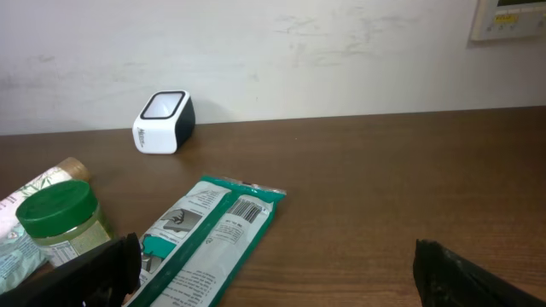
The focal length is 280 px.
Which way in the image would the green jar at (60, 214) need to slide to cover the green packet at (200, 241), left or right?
right
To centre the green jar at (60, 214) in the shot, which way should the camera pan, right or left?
left
